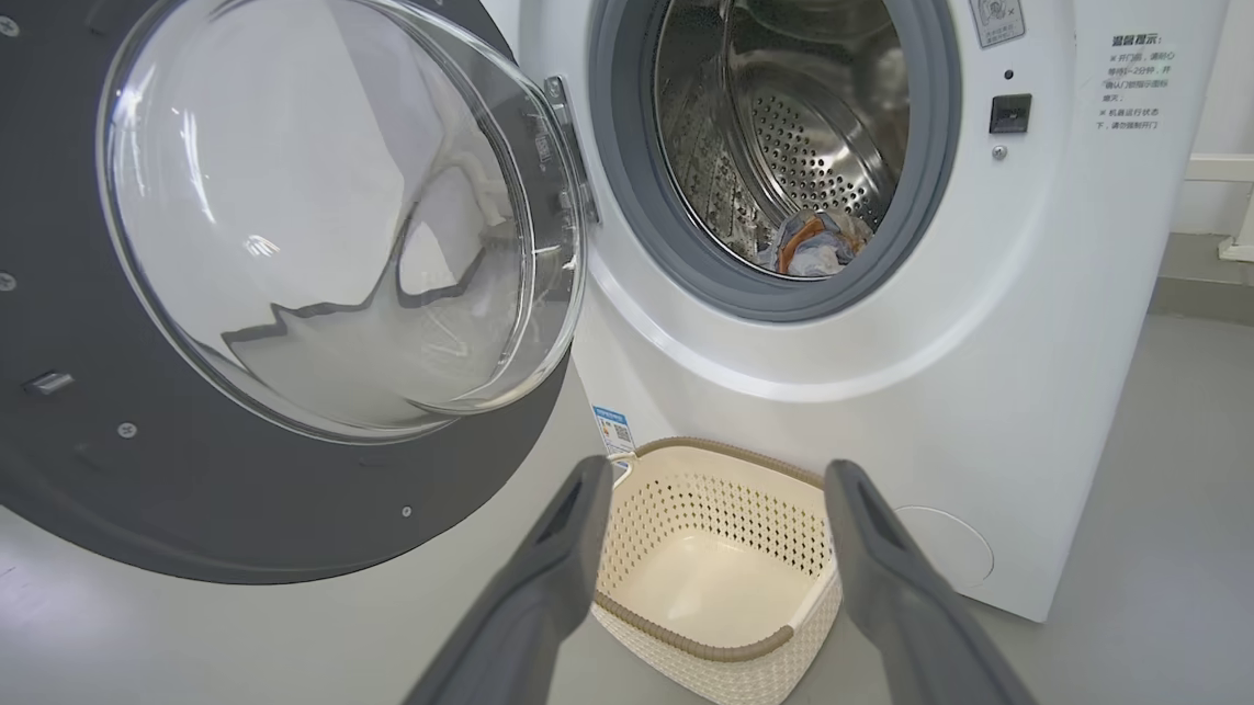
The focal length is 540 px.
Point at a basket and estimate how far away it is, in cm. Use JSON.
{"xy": [719, 592], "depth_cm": 59.2}
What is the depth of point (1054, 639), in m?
0.48
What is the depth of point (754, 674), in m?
0.39
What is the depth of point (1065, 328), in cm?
33.8
